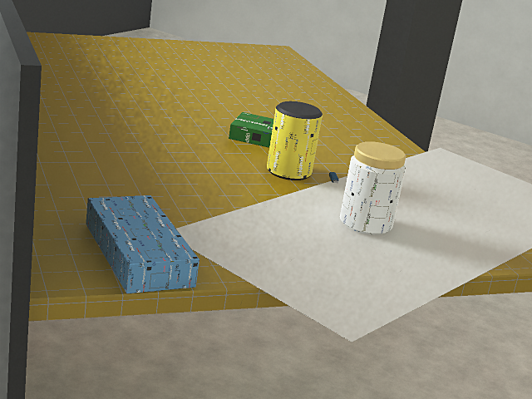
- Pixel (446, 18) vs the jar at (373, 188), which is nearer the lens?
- the jar at (373, 188)
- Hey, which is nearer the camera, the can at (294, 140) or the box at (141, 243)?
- the box
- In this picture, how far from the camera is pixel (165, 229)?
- 115cm
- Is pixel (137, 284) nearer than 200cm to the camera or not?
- yes
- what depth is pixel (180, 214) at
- 129cm
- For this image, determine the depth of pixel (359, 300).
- 114cm
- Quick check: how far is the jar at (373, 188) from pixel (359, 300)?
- 21cm
